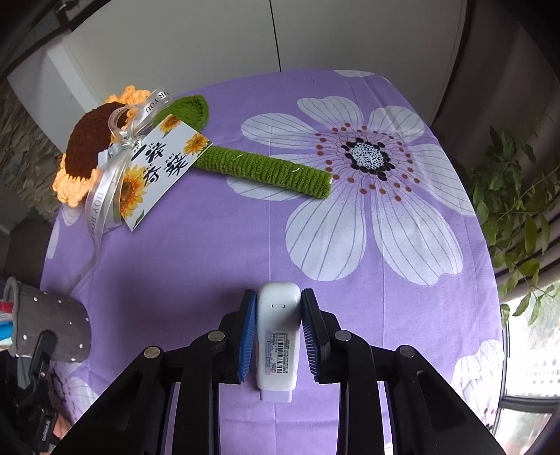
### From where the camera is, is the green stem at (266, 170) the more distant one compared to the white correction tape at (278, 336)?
yes

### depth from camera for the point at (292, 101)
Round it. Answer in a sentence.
From the viewpoint of this photo, the point at (292, 101) is 24 cm away.

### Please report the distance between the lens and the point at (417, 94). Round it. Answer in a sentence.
The point at (417, 94) is at a depth of 46 cm.

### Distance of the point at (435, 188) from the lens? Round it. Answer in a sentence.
The point at (435, 188) sits 17 cm from the camera.

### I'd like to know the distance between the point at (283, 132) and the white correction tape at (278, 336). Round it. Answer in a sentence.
The point at (283, 132) and the white correction tape at (278, 336) sit about 20 cm from each other.

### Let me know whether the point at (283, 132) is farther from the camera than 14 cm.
yes

